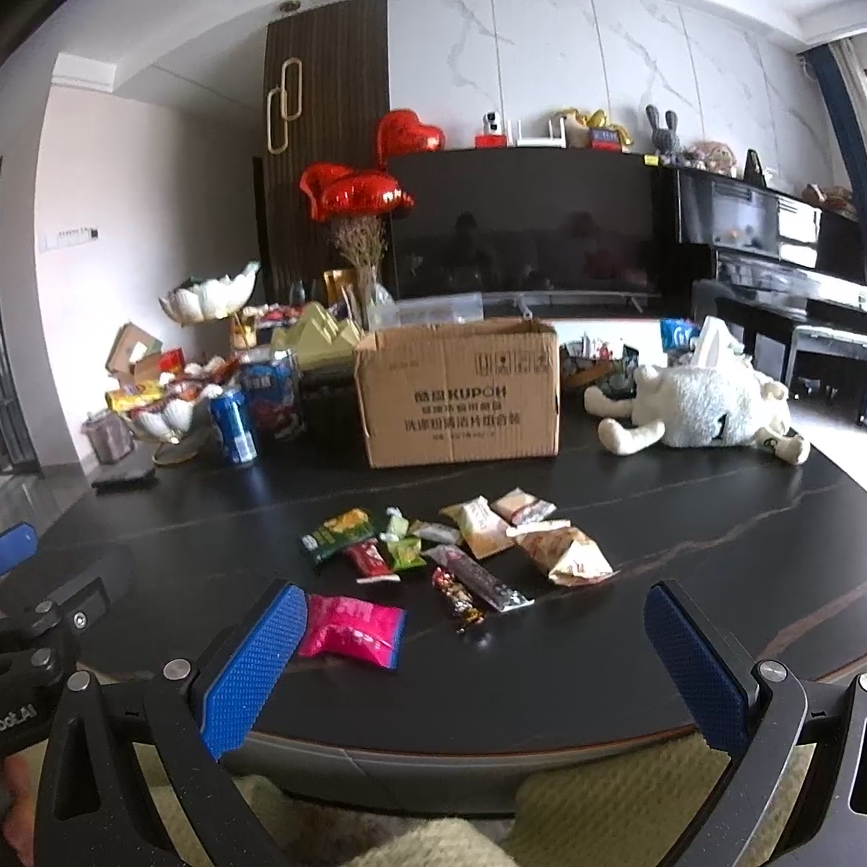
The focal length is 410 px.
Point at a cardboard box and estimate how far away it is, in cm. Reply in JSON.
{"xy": [441, 393], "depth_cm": 46.0}
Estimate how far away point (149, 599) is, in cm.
30.1
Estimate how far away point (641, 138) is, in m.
1.43
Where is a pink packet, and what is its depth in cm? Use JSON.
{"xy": [348, 627], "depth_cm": 26.1}
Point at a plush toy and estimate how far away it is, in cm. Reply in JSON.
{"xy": [685, 407], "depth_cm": 47.8}
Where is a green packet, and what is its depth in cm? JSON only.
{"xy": [348, 528], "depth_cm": 38.8}
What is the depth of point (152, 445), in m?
0.64
